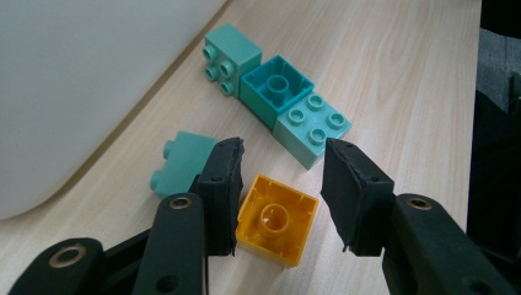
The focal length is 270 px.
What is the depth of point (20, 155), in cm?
10.1
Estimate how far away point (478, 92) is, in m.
0.293
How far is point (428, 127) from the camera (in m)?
0.181
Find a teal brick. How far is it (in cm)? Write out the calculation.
Pixel: (311, 122)
Edges: (287, 149), (330, 106)
Apparent size = √((330 - 287)² + (149 - 106)²) = 61 px
True size ≈ 3.6 cm
Depth = focal length × true size / apparent size = 270 × 3.6 / 61 = 15.9 cm
